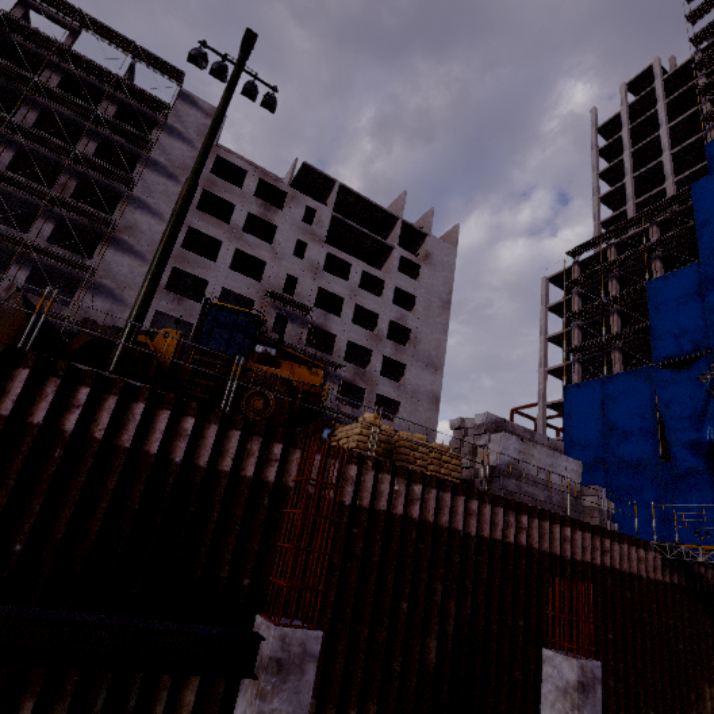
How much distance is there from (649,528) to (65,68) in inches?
2208

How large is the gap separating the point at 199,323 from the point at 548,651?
11.8m

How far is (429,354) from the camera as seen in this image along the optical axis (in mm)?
45144

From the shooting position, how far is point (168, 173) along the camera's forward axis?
36.2m

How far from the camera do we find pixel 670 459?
33.5 meters

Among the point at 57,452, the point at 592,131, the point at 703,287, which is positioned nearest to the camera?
the point at 57,452

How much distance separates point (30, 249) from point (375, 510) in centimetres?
3096

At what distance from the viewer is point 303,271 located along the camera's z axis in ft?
132

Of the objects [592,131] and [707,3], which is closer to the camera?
[707,3]

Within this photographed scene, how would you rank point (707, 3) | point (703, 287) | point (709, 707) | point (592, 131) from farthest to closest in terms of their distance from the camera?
point (592, 131), point (707, 3), point (703, 287), point (709, 707)

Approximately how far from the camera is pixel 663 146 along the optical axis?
50.1 m

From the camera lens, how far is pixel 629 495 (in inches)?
1311

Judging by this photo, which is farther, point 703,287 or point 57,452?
point 703,287

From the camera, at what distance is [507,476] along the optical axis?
13.9 meters

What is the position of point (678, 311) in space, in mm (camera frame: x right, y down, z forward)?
(25701, -3518, 35650)

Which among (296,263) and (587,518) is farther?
(296,263)

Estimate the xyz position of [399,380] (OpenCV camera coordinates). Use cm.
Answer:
(435, 255, 4462)

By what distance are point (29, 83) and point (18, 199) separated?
29.5ft

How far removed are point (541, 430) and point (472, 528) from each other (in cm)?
3662

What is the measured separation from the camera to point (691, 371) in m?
32.8

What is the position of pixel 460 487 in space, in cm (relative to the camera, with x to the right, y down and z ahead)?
(288, 367, 1195)

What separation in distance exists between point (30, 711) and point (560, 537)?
536 inches

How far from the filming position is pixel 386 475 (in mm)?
10849
